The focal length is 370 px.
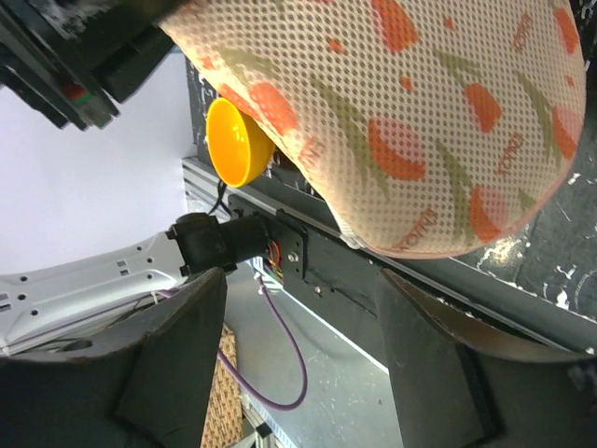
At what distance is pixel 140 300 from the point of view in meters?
0.735

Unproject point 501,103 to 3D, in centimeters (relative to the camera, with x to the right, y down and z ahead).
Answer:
(7.9, -4.9, 14.3)

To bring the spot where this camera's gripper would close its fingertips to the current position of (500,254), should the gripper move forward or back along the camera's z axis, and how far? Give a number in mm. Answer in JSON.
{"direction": "forward", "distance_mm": 131}

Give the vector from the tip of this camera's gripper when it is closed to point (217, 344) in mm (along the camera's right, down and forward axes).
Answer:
(-30, 24, -14)

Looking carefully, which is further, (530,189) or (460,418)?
(530,189)

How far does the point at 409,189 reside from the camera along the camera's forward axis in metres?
0.136

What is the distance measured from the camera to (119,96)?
5.56 inches

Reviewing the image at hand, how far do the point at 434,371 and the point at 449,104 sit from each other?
99 millimetres

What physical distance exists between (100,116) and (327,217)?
1.053ft

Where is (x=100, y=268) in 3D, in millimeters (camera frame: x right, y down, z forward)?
(-214, 43, 385)

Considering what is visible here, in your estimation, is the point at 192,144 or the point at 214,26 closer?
the point at 214,26

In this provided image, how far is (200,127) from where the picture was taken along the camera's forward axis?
650mm

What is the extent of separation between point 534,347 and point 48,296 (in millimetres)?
407

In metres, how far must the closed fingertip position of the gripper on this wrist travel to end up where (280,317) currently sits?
0.442

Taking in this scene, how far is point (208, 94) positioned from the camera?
1.949 feet

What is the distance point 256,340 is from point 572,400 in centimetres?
68.5

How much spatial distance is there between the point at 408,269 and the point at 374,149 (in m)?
0.255

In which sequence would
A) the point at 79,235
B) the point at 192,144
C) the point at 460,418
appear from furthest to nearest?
1. the point at 192,144
2. the point at 79,235
3. the point at 460,418

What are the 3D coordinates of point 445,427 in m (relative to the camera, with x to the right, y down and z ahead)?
(0.031, 0.042, 0.077)

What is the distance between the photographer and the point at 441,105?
0.448 feet

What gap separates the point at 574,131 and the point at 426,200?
7.6 centimetres

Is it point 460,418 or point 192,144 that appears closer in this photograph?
point 460,418

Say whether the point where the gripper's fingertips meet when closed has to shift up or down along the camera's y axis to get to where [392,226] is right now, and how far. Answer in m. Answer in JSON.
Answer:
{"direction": "up", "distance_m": 0.020}

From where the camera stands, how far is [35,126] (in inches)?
22.95

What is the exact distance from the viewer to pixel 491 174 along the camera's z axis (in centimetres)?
14.2

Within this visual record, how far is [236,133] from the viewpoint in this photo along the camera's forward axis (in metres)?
0.495

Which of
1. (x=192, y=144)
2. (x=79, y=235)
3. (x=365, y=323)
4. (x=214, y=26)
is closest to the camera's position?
(x=214, y=26)
